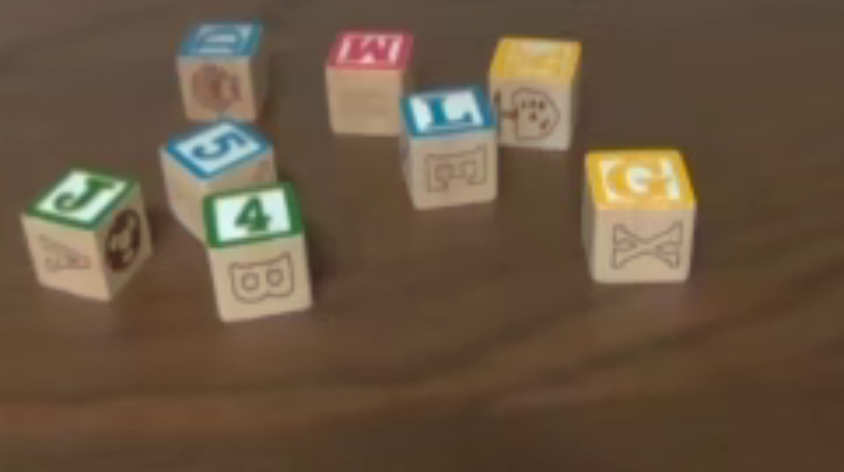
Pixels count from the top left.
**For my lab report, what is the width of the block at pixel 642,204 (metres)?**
0.033

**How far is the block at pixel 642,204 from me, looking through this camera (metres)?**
0.343

